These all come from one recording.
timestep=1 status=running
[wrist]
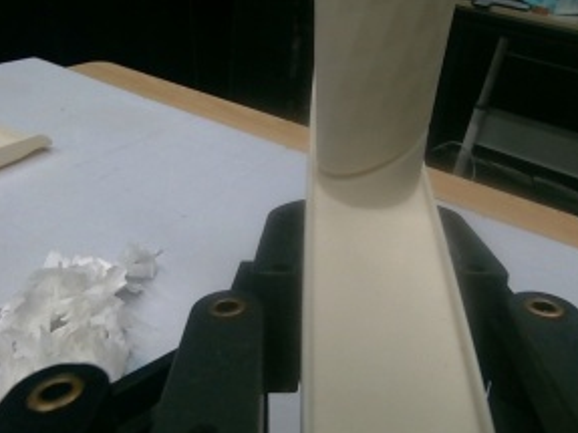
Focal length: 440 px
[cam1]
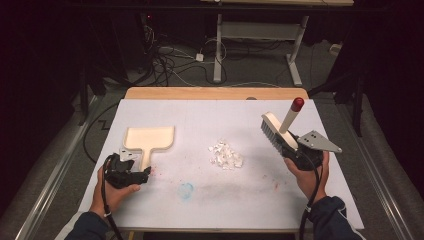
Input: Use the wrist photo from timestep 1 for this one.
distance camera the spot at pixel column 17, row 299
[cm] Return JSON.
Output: {"result_cm": 23.6}
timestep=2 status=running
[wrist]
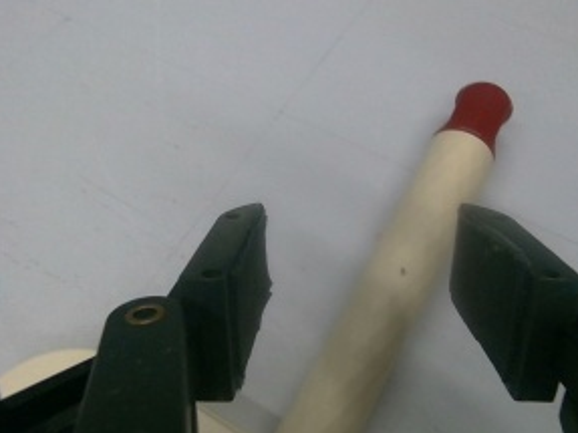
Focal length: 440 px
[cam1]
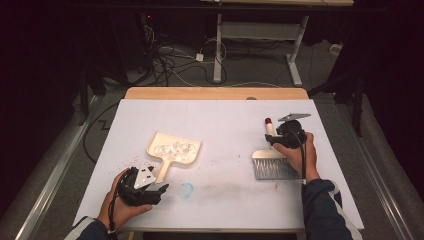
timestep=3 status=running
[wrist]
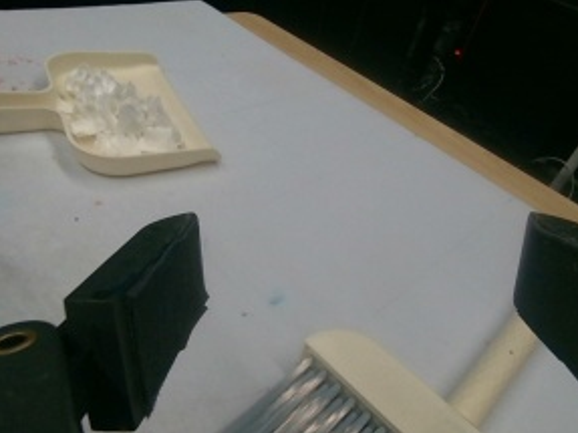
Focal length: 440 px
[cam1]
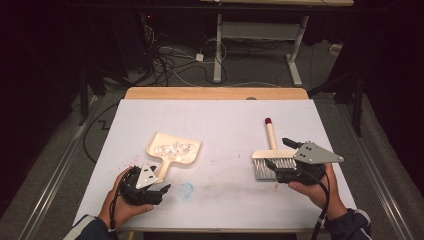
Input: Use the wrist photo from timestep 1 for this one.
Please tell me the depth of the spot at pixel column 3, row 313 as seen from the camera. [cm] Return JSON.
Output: {"result_cm": 24.0}
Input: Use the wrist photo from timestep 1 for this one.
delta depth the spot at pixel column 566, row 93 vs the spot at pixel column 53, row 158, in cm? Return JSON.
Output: {"result_cm": 94.1}
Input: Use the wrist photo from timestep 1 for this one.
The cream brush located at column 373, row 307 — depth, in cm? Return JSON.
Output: {"result_cm": 7.5}
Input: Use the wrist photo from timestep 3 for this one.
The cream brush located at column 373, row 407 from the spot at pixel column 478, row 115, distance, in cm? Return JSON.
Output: {"result_cm": 185.0}
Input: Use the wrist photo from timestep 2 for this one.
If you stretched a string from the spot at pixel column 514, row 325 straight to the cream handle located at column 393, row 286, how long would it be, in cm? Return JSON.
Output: {"result_cm": 5.9}
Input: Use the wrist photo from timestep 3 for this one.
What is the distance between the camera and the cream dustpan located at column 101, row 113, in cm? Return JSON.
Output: {"result_cm": 35.5}
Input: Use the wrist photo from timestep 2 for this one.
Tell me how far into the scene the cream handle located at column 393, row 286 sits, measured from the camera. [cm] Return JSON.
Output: {"result_cm": 13.0}
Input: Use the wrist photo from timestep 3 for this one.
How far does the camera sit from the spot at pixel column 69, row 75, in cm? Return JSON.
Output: {"result_cm": 39.8}
